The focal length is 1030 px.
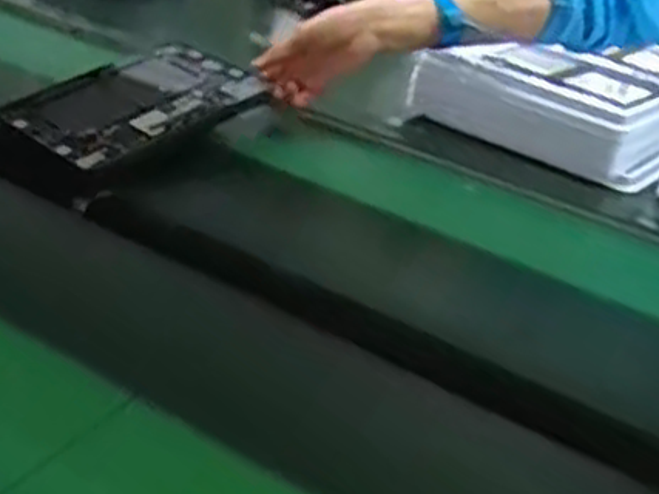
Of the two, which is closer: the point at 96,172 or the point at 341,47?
the point at 96,172

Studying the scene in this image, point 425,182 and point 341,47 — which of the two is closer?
point 341,47

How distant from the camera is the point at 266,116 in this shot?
1.066 meters

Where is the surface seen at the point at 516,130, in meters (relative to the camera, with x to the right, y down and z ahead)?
(0.195, -0.124, 1.122)

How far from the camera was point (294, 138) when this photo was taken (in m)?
1.108

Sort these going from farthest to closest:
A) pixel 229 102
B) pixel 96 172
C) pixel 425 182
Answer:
1. pixel 425 182
2. pixel 229 102
3. pixel 96 172

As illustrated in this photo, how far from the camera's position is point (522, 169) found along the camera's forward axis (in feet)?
3.796

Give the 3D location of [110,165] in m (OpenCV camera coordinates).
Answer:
(-0.201, -0.075, 0.924)

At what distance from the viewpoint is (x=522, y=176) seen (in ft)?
3.815

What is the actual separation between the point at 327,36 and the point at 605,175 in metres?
0.313

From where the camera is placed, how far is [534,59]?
3.816 ft

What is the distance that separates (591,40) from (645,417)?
0.472 metres

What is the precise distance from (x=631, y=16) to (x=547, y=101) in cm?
11.8

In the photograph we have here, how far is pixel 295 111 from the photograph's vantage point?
1092 millimetres

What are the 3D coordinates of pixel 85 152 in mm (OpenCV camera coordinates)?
(-231, -90, 950)

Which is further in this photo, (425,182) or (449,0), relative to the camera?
(425,182)

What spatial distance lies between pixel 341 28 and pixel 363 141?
0.523 ft

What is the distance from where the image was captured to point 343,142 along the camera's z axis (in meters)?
1.148

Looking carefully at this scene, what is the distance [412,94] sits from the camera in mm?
1191

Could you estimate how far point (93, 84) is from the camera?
3.396ft

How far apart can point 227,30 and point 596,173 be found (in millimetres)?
761

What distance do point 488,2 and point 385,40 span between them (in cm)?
11.2

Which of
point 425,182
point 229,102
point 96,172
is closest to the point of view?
point 96,172
